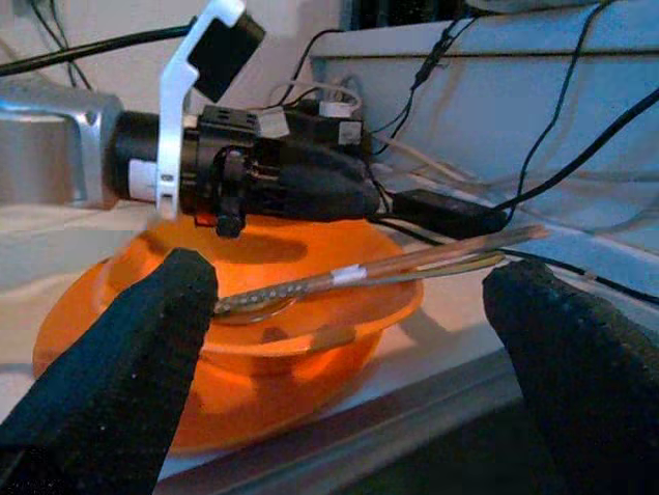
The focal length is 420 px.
### From where this photo was taken, how far away is the point at 588,59?
0.367 metres

### Let me know the depth of the point at 30,295.
0.316 metres

### Distance, the point at 588,59 to the point at 330,81?
0.475 metres

### Report the depth difference of the point at 28,222 with respect to the point at 254,447.
0.258 metres

### How far apart are the point at 212,449 and the point at 254,447 in real space, point to point?
0.020 metres

### does the point at 330,81 sit closer to the lens than the point at 212,449 does
Write 1 for yes and 0 for no.
0

